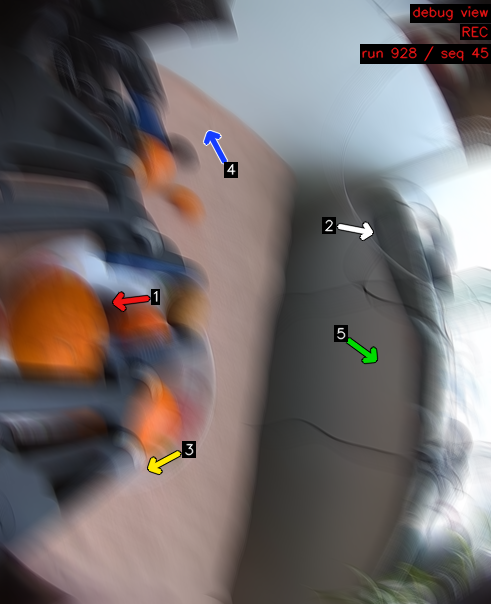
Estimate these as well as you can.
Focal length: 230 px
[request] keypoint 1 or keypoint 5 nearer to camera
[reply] Keypoint 1
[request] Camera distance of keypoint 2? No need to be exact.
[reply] About 0.40 metres
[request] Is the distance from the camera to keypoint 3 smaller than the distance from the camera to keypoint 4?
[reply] Yes
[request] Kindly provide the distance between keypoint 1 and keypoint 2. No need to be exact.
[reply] About 0.44 metres
